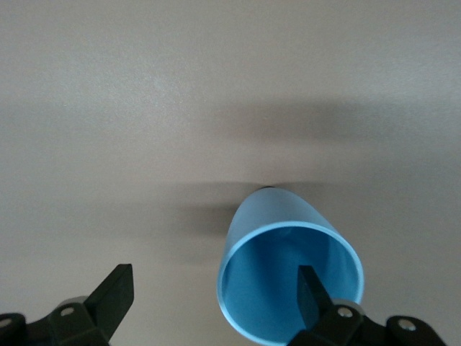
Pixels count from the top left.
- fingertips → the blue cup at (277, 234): 0.10m
